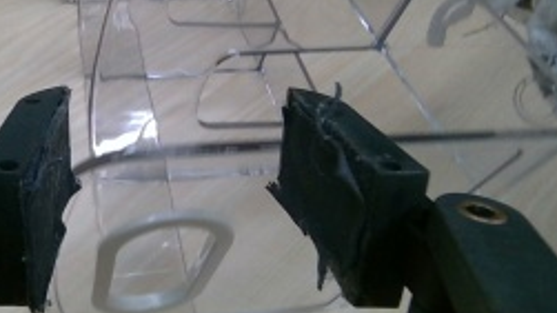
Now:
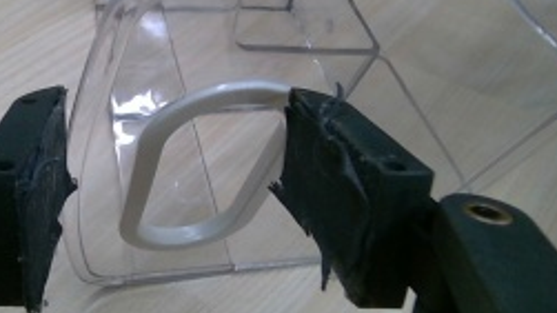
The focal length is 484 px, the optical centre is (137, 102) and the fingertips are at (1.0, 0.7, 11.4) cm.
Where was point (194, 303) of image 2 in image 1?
out of view
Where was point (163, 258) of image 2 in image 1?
out of view
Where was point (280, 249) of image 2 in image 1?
[239, 306]
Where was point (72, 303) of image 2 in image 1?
out of view
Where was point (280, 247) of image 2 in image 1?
[239, 305]
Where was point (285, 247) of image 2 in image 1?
[243, 304]
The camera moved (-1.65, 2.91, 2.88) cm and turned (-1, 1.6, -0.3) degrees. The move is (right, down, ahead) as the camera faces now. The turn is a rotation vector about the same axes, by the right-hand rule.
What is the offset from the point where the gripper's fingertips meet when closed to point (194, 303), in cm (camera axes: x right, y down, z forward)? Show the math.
In image 1: out of view, so can't triangulate
Depth by eye ≈ 18.3 cm
Right of the camera = (x - centre x) * depth / focal length = (194 - 137) * 18.3 / 484 = 2.2 cm
Down from the camera = (y - centre y) * depth / focal length = (303 - 102) * 18.3 / 484 = 7.6 cm
From the fingertips = (right, down, depth) - fingertips = (2.2, 7.6, 18.3) - (1.0, 0.7, 11.4) = (1.2, 6.9, 6.9) cm
Is that point where the fingertips would close? no
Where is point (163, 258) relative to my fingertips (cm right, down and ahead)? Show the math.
In image 1: out of view, so can't triangulate
Depth by eye ≈ 18.4 cm
Right of the camera = (x - centre x) * depth / focal length = (163 - 137) * 18.4 / 484 = 1.0 cm
Down from the camera = (y - centre y) * depth / focal length = (258 - 102) * 18.4 / 484 = 5.9 cm
From the fingertips = (right, down, depth) - fingertips = (1.0, 5.9, 18.4) - (1.0, 0.7, 11.4) = (0.0, 5.2, 7.0) cm
Is that point where the fingertips would close? no
